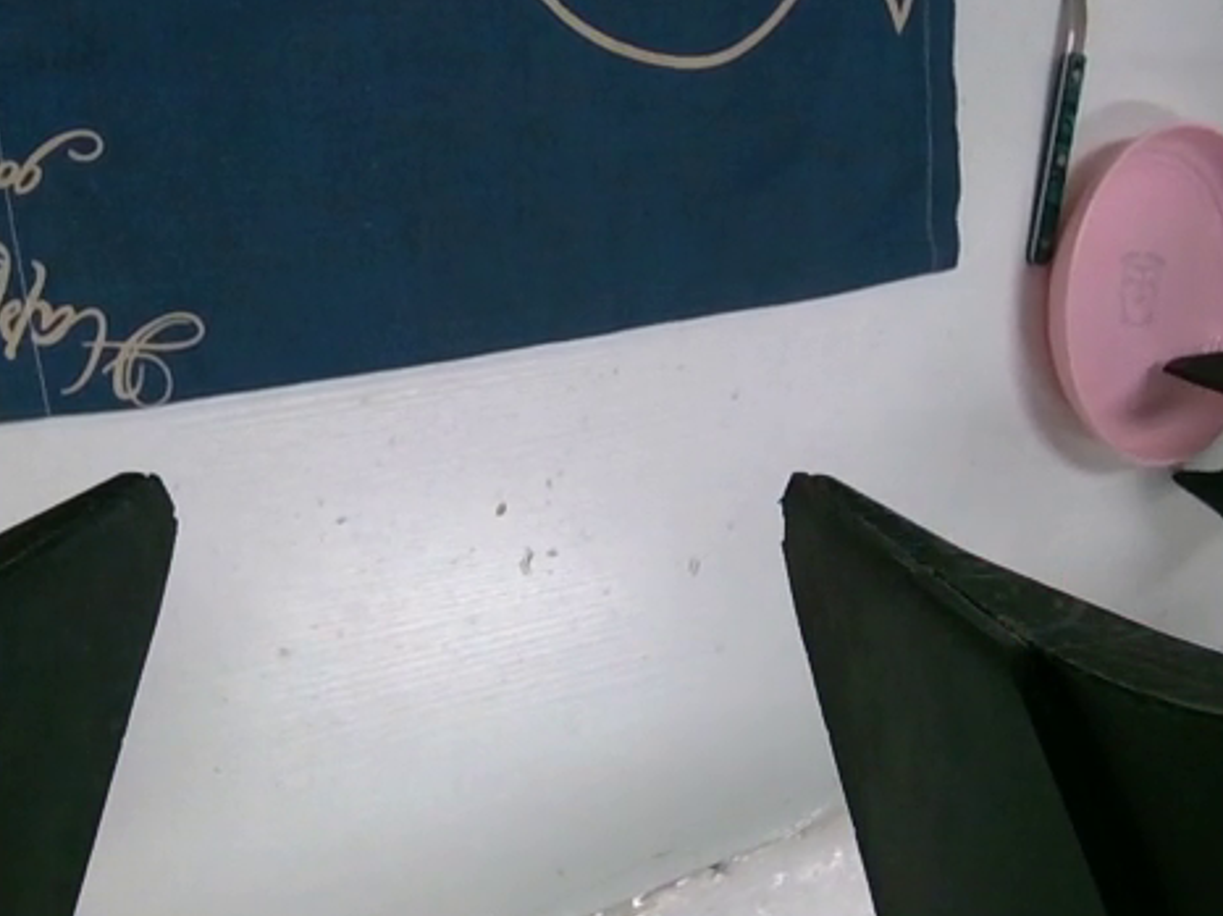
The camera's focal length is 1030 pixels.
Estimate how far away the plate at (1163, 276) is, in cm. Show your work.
True size ≈ 19.5 cm
Edge pixels: (1116, 450), (1212, 128)
Size in the image = √((1212 − 1116)² + (450 − 128)²) = 336 px
Distance from the camera = focal length × true size ÷ size in the image = 1030 × 19.5 ÷ 336 = 59.8 cm
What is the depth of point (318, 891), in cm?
42.2
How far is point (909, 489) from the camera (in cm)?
54.6
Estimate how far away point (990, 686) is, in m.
0.086
